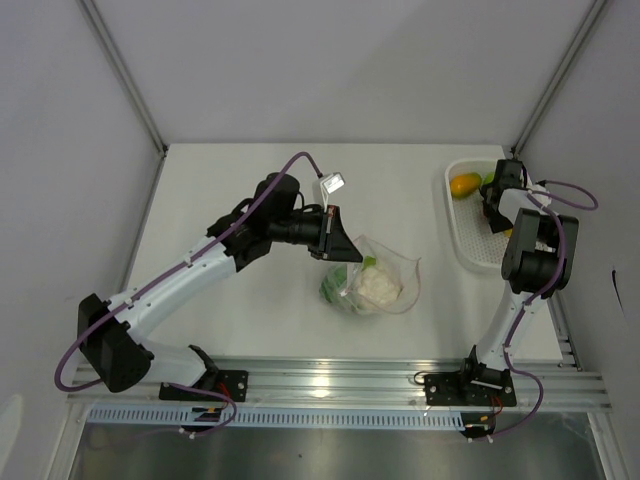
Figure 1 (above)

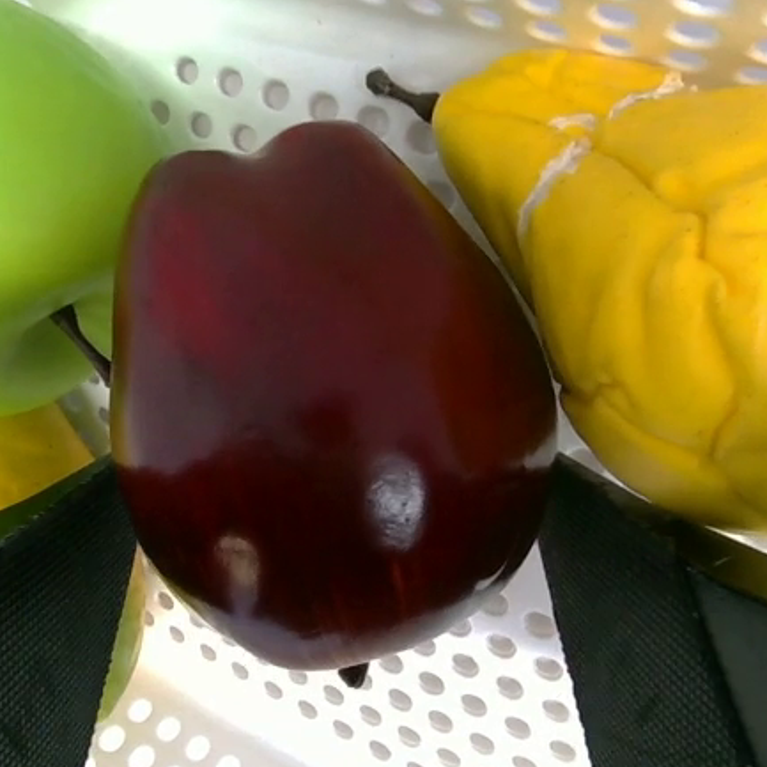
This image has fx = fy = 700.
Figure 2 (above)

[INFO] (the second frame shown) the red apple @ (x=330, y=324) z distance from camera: 9.5 centimetres
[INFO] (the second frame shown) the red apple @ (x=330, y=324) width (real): 6.7 centimetres
